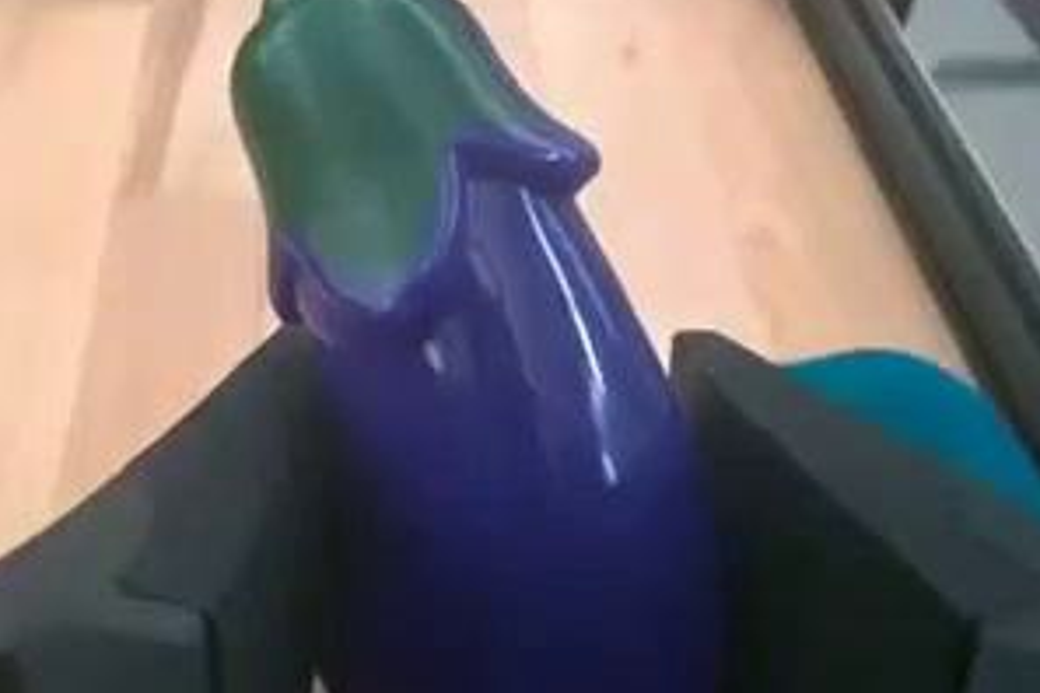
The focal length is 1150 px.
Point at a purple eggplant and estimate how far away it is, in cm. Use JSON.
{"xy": [491, 456], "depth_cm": 8.1}
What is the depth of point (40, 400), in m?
0.298
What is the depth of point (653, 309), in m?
0.319
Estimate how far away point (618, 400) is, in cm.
8.3
